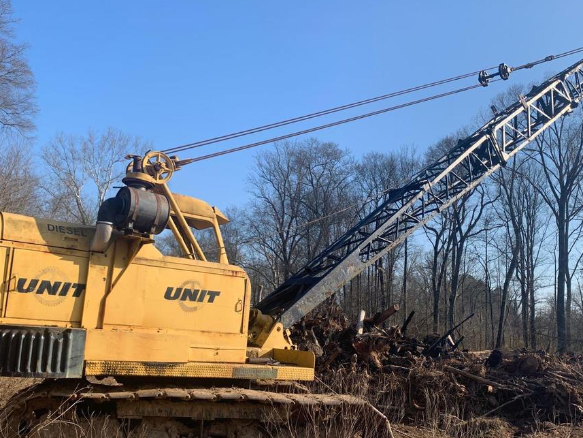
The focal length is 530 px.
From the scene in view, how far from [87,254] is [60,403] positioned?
5.07 feet

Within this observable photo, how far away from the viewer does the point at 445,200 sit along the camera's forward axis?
40.2ft

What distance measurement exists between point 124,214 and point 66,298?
102cm

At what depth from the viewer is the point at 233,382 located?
6.32m

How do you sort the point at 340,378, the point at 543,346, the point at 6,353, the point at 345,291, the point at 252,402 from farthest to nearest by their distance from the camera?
the point at 345,291 → the point at 543,346 → the point at 340,378 → the point at 252,402 → the point at 6,353

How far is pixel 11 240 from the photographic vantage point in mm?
5147

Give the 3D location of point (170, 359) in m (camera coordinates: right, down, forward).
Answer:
(-1.30, 1.51, 5.61)

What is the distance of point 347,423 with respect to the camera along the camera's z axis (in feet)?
19.8

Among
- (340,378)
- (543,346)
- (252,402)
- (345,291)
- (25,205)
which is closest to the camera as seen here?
(252,402)

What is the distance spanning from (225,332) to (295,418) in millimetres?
1296

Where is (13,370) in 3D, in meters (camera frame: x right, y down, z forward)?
(-2.53, 1.38, 4.74)

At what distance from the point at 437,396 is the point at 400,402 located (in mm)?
754

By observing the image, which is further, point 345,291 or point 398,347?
point 345,291

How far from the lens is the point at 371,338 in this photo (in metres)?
11.8

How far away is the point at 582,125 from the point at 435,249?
11884mm

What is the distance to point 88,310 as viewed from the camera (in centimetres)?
536

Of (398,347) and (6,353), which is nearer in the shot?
(6,353)

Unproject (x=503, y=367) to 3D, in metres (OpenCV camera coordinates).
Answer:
(4.50, 3.16, 11.12)

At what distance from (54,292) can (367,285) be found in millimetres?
34046

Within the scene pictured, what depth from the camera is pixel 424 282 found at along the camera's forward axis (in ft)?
130

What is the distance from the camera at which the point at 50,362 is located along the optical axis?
4859 mm

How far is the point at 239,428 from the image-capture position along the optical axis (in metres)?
5.93

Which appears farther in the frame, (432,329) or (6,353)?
(432,329)
